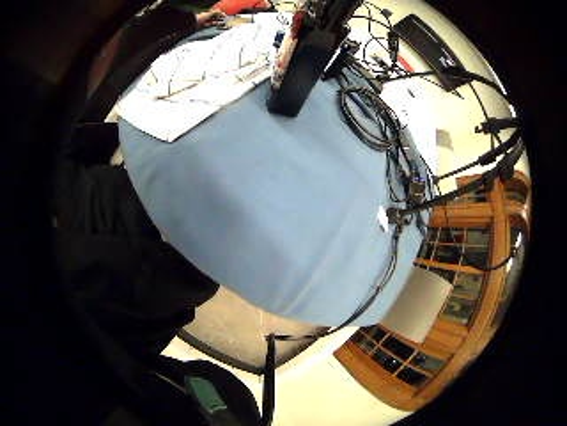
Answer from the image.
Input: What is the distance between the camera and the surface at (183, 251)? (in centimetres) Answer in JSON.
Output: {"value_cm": 13.1}
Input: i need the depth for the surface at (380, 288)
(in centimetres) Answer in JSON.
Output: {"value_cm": 21.3}
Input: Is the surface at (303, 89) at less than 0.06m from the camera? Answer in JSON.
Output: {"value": false}
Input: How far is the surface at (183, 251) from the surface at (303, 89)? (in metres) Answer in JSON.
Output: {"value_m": 0.244}
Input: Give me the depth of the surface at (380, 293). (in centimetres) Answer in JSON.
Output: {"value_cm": 23.4}
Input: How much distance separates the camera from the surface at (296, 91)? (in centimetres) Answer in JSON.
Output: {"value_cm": 13.1}
